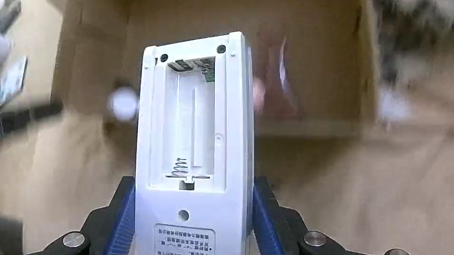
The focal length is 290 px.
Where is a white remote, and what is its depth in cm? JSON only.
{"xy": [193, 178], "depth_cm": 10.6}
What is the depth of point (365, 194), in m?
0.205
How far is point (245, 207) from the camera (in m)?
0.098
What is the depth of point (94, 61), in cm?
32.0
